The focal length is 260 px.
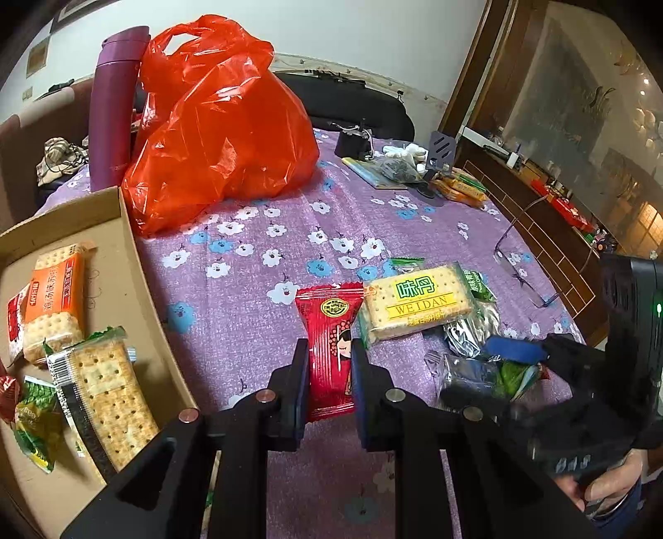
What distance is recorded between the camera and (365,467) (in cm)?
12.7

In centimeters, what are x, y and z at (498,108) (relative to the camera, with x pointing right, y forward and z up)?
(99.5, 100.7, 100.8)

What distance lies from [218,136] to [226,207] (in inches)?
3.26

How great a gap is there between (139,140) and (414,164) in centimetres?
47.1

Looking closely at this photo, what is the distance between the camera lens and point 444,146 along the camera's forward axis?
38.6cm

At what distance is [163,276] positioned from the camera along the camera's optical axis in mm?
183

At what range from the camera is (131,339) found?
0.447 ft

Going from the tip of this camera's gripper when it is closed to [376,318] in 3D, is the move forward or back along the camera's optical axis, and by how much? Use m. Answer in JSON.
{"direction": "forward", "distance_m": 0.060}

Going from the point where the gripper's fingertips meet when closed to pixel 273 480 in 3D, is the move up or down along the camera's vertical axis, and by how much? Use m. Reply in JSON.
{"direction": "down", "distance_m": 0.081}

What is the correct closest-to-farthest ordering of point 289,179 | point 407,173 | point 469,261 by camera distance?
point 289,179, point 469,261, point 407,173

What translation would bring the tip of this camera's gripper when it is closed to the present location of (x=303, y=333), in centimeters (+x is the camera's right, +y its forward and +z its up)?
(-2.0, 5.5, -0.6)

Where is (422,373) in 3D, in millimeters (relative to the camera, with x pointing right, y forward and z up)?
(73, 184, -75)

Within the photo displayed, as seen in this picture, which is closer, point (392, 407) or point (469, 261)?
point (392, 407)

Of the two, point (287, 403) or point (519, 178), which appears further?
point (519, 178)

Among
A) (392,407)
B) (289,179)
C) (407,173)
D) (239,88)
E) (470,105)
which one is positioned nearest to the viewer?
(392,407)

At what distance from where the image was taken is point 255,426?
0.207ft

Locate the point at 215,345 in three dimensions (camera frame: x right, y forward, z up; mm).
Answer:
(-80, 160, -46)

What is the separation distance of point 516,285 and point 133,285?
47.3 cm

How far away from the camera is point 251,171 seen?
25.2 cm

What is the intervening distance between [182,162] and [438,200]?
42.9 cm

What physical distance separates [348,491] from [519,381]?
0.168m

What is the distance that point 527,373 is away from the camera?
0.163 metres

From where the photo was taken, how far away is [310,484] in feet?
0.370

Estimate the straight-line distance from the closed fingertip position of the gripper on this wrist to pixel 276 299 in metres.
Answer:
0.085

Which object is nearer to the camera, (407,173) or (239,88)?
(239,88)

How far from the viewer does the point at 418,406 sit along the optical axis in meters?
0.071

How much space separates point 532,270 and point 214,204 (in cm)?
51.3
